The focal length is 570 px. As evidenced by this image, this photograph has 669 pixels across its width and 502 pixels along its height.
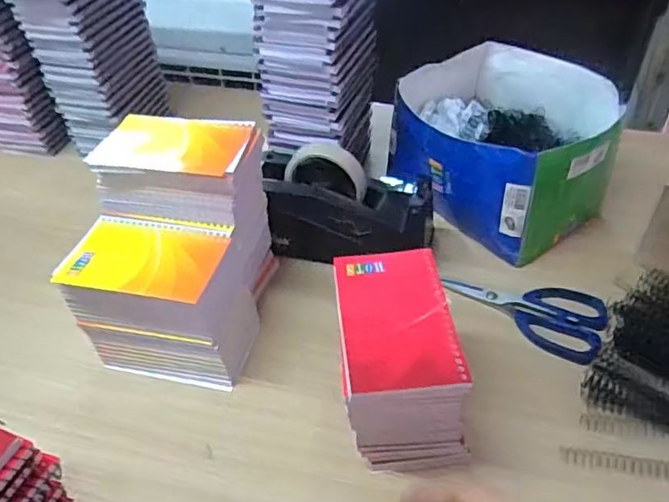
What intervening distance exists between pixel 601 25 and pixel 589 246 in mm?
1886

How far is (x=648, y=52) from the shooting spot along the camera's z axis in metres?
2.087

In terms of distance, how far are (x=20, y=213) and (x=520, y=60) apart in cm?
68.3

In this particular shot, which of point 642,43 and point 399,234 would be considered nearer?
point 399,234

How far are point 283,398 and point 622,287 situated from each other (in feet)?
1.186

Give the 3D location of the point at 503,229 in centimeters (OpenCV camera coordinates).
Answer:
(17.9, -2.3, 59.9)

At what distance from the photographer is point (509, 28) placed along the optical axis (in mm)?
2293

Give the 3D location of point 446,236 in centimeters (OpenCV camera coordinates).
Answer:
(13.2, -1.7, 66.4)

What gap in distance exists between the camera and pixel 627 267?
23.73 inches

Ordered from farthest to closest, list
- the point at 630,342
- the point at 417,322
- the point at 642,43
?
the point at 642,43 > the point at 630,342 > the point at 417,322

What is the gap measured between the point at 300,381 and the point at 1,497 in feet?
0.856

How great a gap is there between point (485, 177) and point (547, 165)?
64 mm

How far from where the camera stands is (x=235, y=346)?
536 mm

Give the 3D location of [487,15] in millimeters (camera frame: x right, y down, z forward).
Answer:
(621, -957, 2306)

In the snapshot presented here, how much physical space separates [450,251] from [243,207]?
0.821 feet

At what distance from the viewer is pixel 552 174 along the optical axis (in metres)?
0.560

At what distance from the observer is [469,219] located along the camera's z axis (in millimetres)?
626

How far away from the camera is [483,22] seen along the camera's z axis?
2.330m

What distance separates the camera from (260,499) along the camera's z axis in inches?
17.79

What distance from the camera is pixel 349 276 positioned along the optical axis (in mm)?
445

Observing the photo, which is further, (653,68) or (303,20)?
(653,68)

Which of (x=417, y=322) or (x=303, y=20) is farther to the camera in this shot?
(x=303, y=20)

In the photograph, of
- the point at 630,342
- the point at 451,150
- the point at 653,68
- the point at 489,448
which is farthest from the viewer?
the point at 653,68
